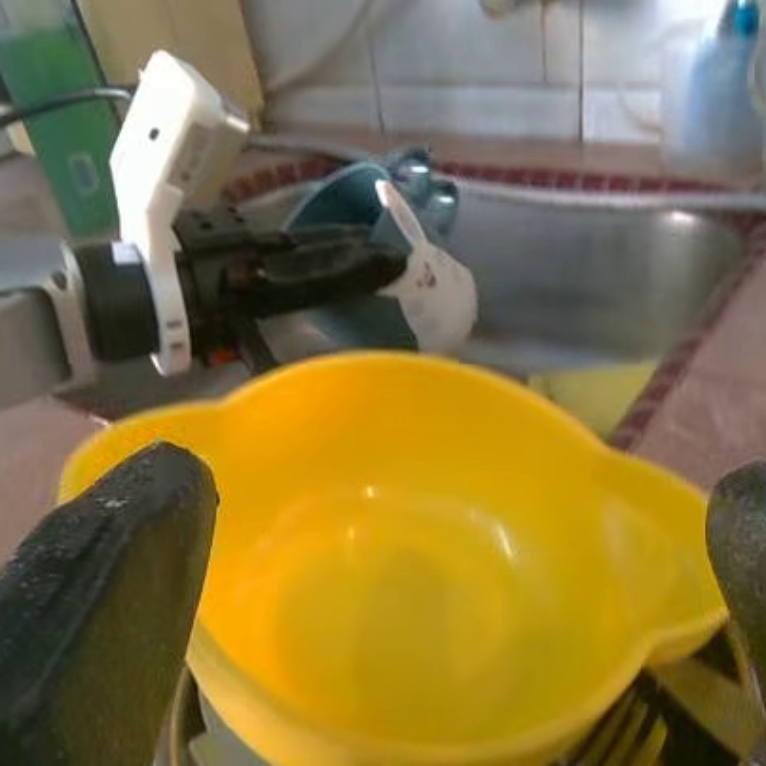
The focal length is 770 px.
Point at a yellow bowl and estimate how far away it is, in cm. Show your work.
Location: (446, 573)
Endpoints: (200, 688), (572, 419)
Apparent size = √((572 − 200)² + (688 − 419)²) = 459 px
Real size ≈ 10.7 cm
Distance from the camera = focal length × real size ÷ apparent size = 770 × 10.7 ÷ 459 = 17.9 cm
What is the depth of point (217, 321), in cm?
30.3
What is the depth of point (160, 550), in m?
0.079
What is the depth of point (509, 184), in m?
0.520
